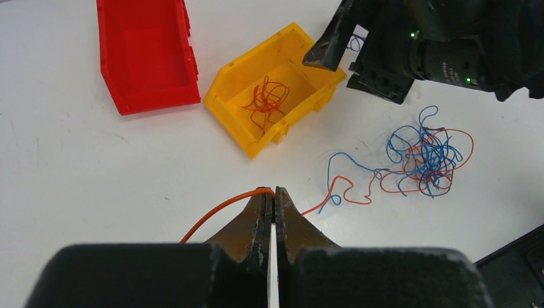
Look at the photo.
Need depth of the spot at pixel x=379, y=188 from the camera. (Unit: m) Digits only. 0.451
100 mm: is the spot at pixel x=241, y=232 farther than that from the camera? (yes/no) No
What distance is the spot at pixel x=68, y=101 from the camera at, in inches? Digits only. 18.1
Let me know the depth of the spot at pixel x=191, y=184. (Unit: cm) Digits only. 43.3
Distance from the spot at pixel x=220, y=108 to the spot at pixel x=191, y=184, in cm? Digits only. 12.2
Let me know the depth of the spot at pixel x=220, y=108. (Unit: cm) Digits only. 42.8
